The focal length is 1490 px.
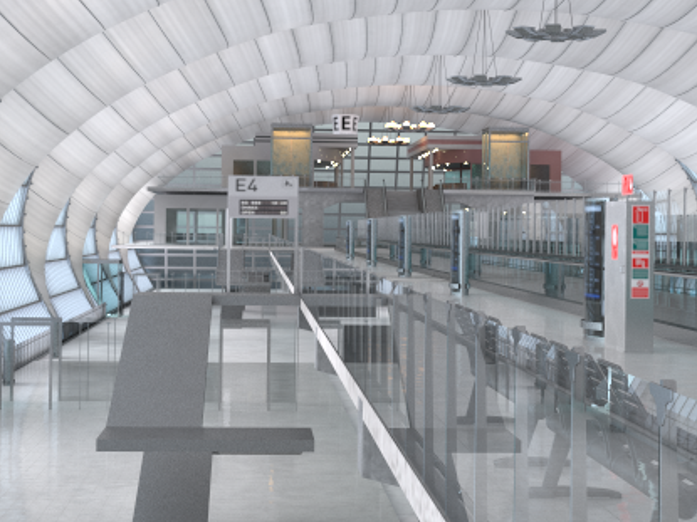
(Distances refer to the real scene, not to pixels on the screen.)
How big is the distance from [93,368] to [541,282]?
26.3 m

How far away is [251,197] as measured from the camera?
3302 centimetres

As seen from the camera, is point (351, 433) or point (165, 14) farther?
point (165, 14)

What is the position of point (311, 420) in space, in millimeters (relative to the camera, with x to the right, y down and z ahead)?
(-1242, 5341, 50201)

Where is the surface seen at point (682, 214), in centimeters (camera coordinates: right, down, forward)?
(564, -80, 2514)

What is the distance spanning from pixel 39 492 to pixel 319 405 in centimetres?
1964

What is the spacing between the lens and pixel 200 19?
63.5 m

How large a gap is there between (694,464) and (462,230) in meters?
29.8

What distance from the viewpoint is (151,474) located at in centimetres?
3044

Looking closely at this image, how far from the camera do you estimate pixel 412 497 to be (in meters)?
9.04

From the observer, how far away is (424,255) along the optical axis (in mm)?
50279

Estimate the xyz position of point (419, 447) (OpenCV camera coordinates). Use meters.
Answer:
(0.40, 1.07, 8.57)

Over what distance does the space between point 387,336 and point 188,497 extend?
1964 cm

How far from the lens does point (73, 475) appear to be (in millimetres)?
38468

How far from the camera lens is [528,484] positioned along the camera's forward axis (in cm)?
516

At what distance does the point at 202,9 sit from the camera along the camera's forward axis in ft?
206

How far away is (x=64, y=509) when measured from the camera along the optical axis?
3391 centimetres

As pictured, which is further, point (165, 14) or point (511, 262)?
point (165, 14)

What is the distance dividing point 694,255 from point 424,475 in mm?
17030

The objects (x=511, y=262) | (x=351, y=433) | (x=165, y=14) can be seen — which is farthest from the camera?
(x=165, y=14)

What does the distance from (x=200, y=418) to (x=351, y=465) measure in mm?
14607

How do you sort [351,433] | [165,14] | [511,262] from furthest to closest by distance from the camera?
[165,14] > [351,433] > [511,262]
